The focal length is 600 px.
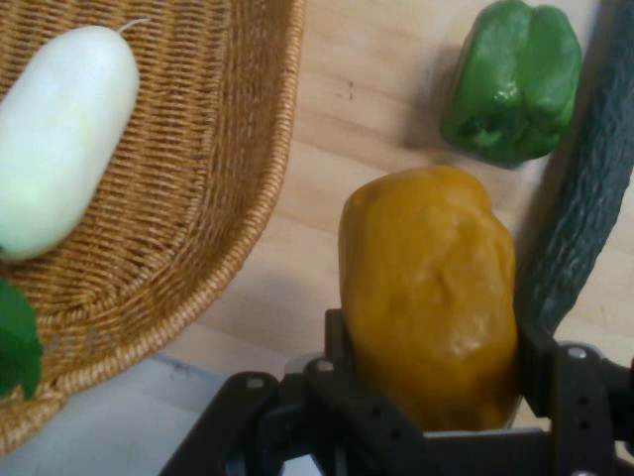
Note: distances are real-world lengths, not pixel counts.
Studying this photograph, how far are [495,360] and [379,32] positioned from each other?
0.917 feet

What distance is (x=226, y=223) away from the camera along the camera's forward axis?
12.40 inches

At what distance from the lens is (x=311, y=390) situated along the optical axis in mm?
129

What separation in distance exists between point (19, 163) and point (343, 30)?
0.21 meters

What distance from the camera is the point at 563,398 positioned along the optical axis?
4.42 inches

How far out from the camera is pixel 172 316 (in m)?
0.24

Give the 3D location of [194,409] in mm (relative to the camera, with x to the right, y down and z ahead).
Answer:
(-63, 88, 307)

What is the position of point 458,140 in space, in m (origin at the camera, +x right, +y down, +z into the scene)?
(0.081, -0.056, 0.345)

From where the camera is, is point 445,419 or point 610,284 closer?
point 445,419

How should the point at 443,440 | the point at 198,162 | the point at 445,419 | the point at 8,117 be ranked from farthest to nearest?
the point at 198,162, the point at 8,117, the point at 445,419, the point at 443,440

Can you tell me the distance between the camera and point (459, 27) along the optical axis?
0.39 meters

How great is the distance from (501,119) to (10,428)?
10.59 inches

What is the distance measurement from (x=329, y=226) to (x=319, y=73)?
9.8 centimetres

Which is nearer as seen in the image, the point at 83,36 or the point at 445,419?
the point at 445,419

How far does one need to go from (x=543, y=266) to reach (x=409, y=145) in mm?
104

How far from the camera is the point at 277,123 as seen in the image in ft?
0.91

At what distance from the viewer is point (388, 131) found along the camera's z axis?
36.0 centimetres

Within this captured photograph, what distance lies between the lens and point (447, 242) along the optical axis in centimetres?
15.7

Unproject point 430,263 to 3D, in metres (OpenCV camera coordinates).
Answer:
(0.029, 0.007, 0.156)

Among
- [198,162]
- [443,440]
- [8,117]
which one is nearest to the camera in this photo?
[443,440]

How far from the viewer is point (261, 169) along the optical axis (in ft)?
0.91

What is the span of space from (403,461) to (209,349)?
23.2cm

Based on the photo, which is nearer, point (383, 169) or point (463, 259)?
point (463, 259)
